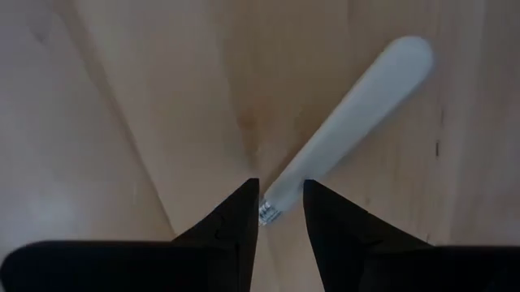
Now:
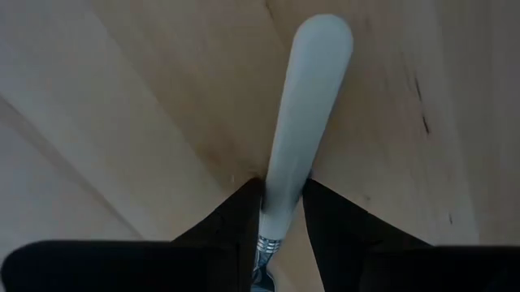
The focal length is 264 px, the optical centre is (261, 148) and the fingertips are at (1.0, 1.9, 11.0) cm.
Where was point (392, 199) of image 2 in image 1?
[383, 204]
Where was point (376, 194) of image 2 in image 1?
[373, 196]
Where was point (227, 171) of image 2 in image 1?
[258, 142]
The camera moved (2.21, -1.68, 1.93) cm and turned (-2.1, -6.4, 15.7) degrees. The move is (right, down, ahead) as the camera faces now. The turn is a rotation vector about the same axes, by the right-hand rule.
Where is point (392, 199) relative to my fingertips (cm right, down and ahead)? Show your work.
In image 1: (383, 204)
Lens distortion: small
Without the rotation = (383, 204) rotated by (2.1, 6.4, -15.7) degrees = (430, 156)
Disparity in y = 156 − 199 = -43 px
Pixels from centre = 156 − 148 = 8 px
Depth = (focal length × move down − pixels from centre × move ahead) / disparity = (264 × (-1.68) − 8 × 1.93) / (-43) = (-443.52 − 15.44) / (-43) = -458.96 / (-43) = 10.7 cm
Right of the camera = (x − centre x) × depth / focal length = (392 − 261) × 10.7 / 264 = 5.3 cm
Down from the camera = (y − centre y) × depth / focal length = (199 − 148) × 10.7 / 264 = 2.1 cm
From the fingertips = (right, down, depth) − fingertips = (5.3, 2.1, 10.7) − (1.0, 1.9, 11.0) = (4.3, 0.2, -0.3) cm
Between the fingers? maybe
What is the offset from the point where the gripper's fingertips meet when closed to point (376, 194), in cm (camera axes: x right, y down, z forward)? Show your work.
In image 1: (373, 196)
Lens distortion: small
Without the rotation = (373, 196) rotated by (2.1, 6.4, -15.7) degrees = (417, 151)
Disparity in y = 151 − 194 = -43 px
Pixels from centre = 151 − 148 = 3 px
Depth = (focal length × move down − pixels from centre × move ahead) / disparity = (264 × (-1.68) − 3 × 1.93) / (-43) = (-443.52 − 5.79) / (-43) = -449.31 / (-43) = 10.4 cm
Right of the camera = (x − centre x) × depth / focal length = (376 − 261) × 10.4 / 264 = 4.5 cm
Down from the camera = (y − centre y) × depth / focal length = (194 − 148) × 10.4 / 264 = 1.8 cm
From the fingertips = (right, down, depth) − fingertips = (4.5, 1.8, 10.4) − (1.0, 1.9, 11.0) = (3.5, -0.1, -0.6) cm
Between the fingers? maybe
